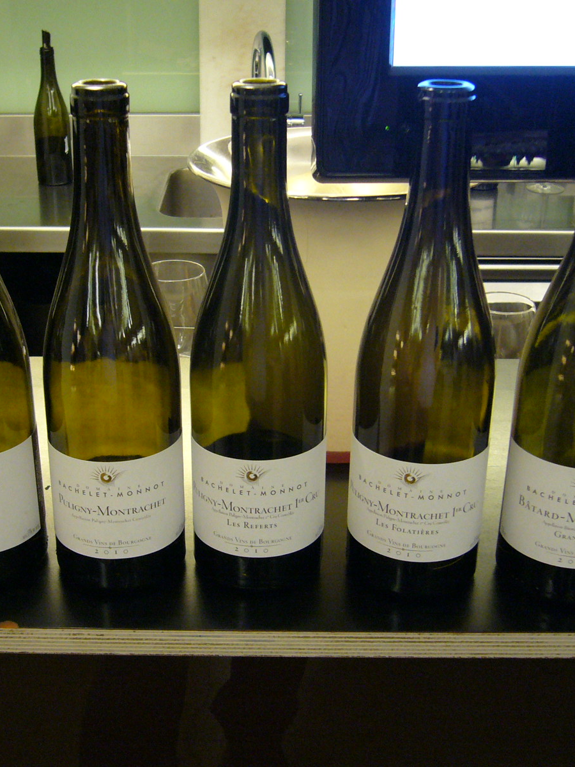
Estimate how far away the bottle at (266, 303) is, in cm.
60.9
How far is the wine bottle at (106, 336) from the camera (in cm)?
60.9
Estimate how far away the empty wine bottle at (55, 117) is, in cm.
232.4
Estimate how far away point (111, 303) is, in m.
0.568
